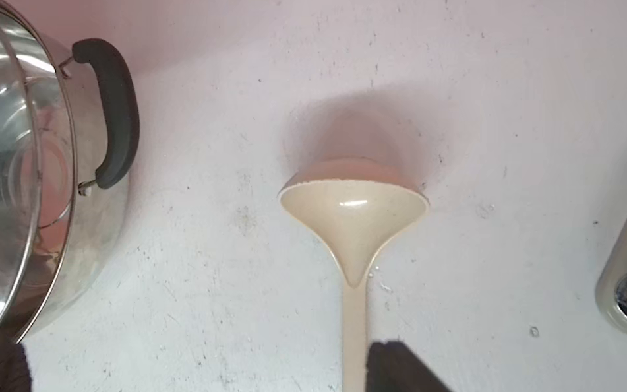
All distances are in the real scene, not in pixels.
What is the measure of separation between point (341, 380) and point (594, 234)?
0.600 feet

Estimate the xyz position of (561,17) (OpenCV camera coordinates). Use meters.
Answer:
(0.159, -0.113, 0.326)

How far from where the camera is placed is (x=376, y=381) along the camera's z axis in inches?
4.14

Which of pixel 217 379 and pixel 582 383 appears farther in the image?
pixel 217 379

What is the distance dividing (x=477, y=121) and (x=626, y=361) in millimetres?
150

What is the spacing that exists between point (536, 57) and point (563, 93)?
0.087 feet

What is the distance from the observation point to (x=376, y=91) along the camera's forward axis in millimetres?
340

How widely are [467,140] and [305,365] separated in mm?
188

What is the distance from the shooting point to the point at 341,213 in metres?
0.33

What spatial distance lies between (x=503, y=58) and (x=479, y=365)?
0.620 ft

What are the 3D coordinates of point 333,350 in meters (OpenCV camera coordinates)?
(0.009, 0.100, 0.352)

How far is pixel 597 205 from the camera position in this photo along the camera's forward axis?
329 millimetres

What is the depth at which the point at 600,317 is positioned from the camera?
332 millimetres

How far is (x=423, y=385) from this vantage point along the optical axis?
90 mm

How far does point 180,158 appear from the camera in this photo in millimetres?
357

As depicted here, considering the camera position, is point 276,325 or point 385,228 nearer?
point 385,228

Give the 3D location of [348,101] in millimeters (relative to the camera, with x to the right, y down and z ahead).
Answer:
(23, -68, 342)

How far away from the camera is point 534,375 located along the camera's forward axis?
0.34 meters

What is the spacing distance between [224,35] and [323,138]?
11.4cm

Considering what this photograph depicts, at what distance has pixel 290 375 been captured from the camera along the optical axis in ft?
1.17

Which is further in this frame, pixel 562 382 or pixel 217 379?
pixel 217 379
